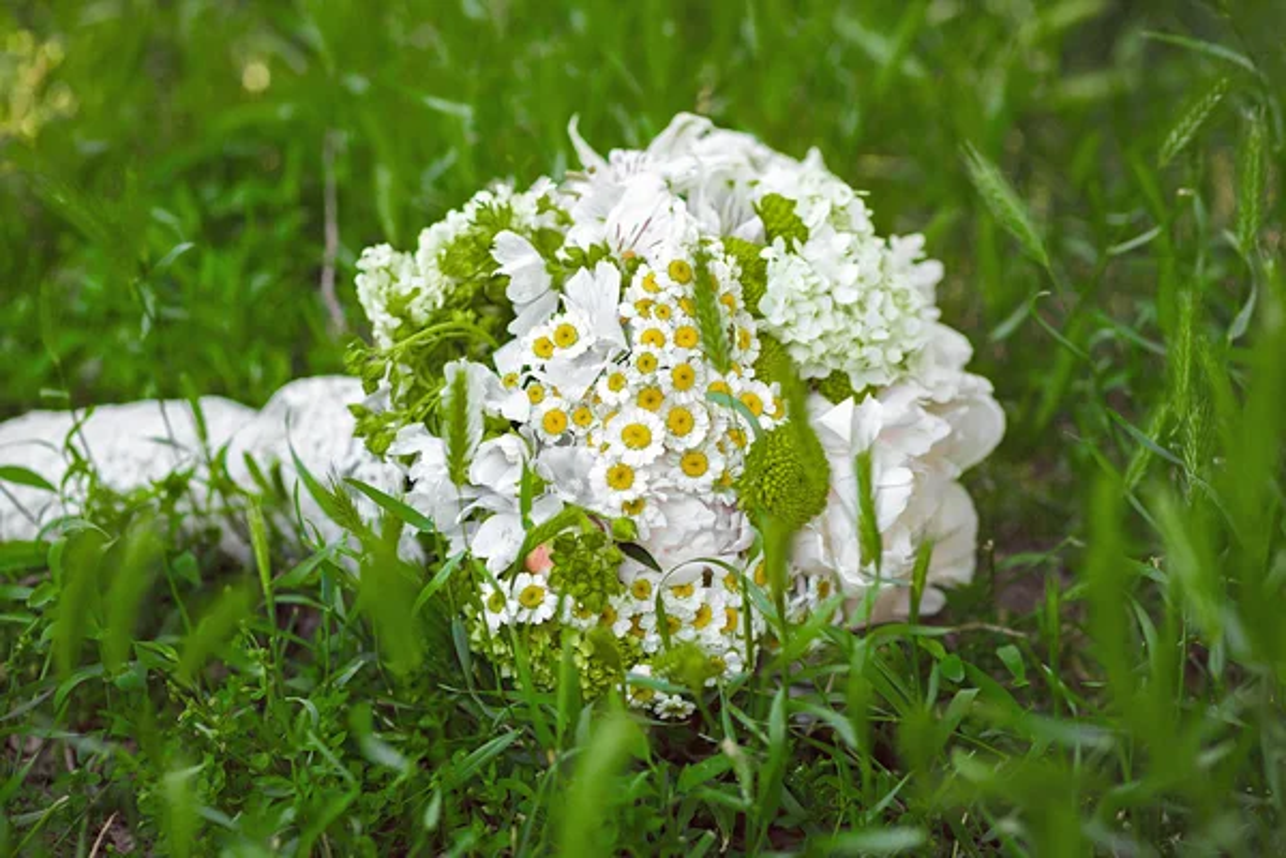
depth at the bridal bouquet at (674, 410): 73 centimeters.
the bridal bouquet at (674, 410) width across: 25 centimeters.
